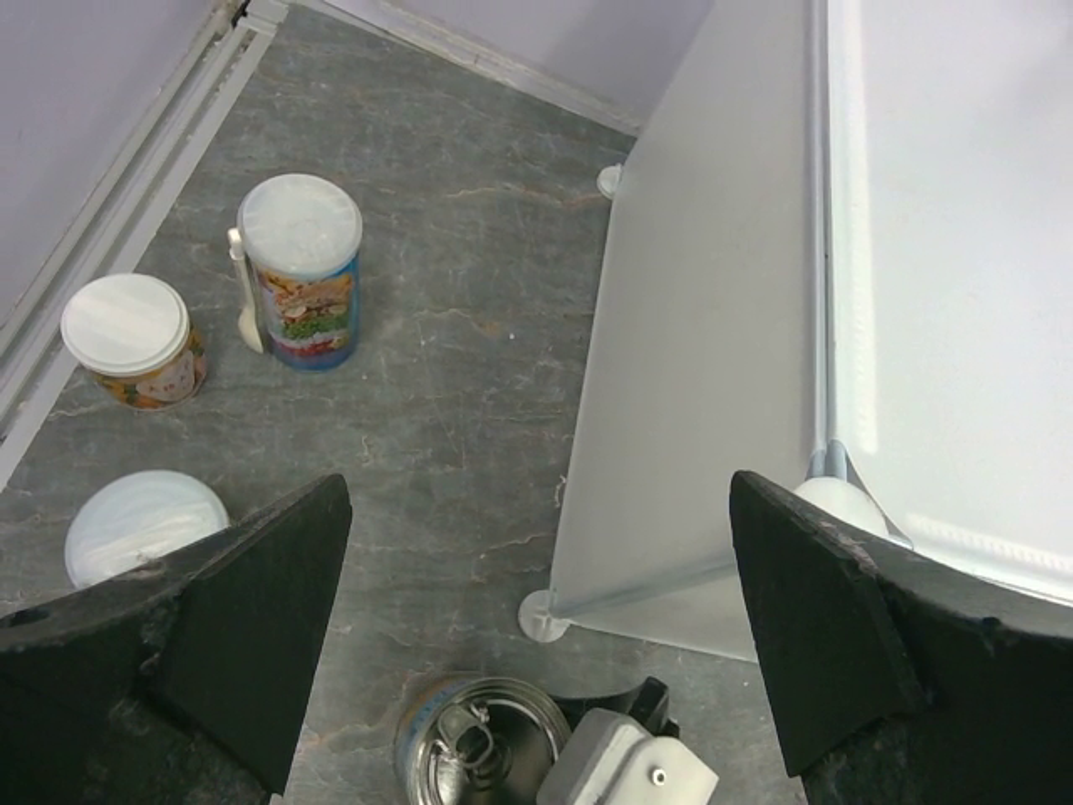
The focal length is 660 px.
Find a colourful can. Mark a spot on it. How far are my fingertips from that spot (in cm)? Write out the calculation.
Where the fingertips would meet: at (536, 486), depth ≈ 14.9 cm
Colourful can: at (299, 222), depth ≈ 36.5 cm
Forward = object depth - fingertip depth = 36.5 - 14.9 = 21.6 cm
Right of the fingertips ≈ -13.6 cm
Down from the fingertips ≈ -11.9 cm
Distance = √(forward² + right² + down²) = √(21.6² + (-13.6)² + (-11.9)²) = 28.2 cm
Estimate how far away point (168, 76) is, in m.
0.567
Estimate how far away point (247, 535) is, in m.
0.107
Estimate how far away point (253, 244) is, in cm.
35.2
